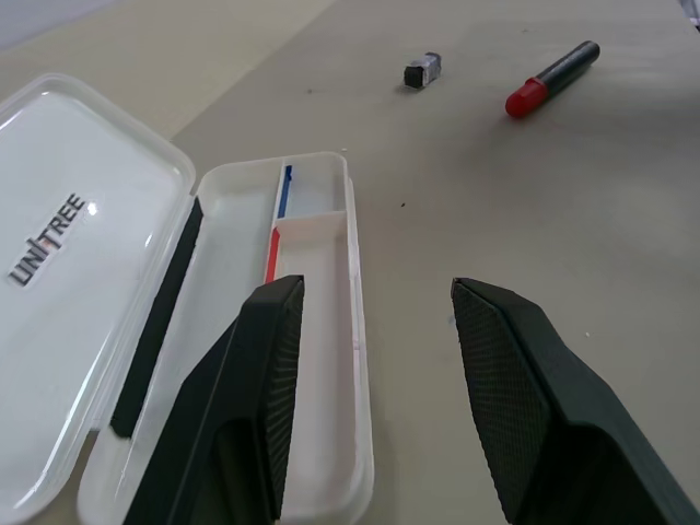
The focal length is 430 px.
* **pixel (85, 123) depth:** 8.3 inches
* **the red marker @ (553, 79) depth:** 12.4 inches
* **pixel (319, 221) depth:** 8.7 inches
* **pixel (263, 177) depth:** 10.8 inches
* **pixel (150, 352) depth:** 7.3 inches
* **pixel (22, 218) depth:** 6.4 inches
